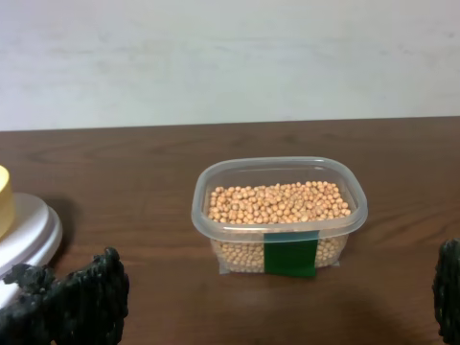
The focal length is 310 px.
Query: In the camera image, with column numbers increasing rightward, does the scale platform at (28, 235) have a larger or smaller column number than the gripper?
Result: Smaller.
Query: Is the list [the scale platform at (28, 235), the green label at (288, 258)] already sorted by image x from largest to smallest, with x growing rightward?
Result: No.
